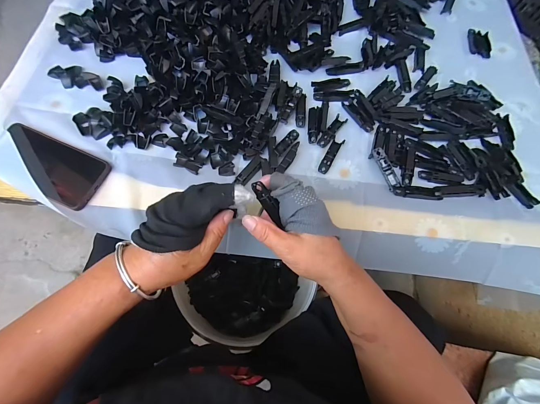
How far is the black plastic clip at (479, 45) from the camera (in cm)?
51.5
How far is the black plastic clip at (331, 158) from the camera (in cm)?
40.8
